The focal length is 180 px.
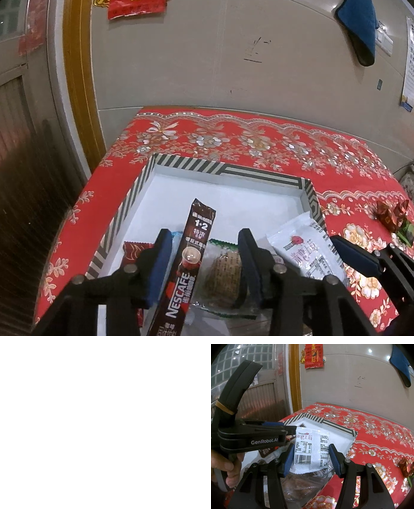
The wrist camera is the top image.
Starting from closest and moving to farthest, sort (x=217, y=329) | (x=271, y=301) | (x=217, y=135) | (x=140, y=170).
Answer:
(x=271, y=301)
(x=217, y=329)
(x=140, y=170)
(x=217, y=135)

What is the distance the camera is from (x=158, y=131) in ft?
1.213

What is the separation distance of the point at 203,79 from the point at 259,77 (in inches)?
6.18

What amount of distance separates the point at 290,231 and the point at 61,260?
0.229 metres

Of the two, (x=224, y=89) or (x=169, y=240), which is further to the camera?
(x=224, y=89)

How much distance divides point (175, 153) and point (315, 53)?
0.513 metres

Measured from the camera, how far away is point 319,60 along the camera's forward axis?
416 millimetres

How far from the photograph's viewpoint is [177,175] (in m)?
0.252

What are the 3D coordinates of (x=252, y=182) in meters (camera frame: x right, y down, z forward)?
(0.062, 0.020, 0.243)

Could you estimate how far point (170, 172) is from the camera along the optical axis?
251mm

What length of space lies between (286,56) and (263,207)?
45.0cm

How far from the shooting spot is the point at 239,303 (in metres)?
0.114

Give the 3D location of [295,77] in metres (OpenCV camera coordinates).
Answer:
(0.265, -0.279, 0.459)

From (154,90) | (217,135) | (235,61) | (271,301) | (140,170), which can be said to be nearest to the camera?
(271,301)

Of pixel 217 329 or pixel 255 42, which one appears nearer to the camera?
pixel 217 329

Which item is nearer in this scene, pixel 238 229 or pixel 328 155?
pixel 238 229

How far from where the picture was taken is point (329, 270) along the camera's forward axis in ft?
0.293

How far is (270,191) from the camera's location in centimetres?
24.6

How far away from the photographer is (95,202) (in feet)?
0.687

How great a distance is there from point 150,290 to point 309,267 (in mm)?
94

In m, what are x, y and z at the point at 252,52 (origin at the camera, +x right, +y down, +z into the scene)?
(0.125, -0.321, 0.420)

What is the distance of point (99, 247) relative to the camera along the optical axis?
128 mm

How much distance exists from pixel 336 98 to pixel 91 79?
79.3 cm
